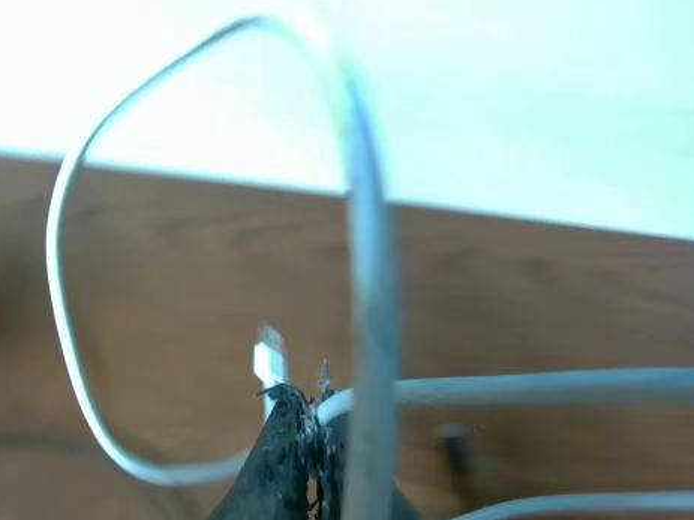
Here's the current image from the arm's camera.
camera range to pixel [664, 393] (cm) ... 45.5
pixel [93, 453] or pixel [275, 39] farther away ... pixel [275, 39]
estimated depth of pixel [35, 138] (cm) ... 63.6
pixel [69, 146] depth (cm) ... 63.4
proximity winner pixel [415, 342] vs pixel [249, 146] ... pixel [415, 342]
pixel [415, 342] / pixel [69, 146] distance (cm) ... 53.0
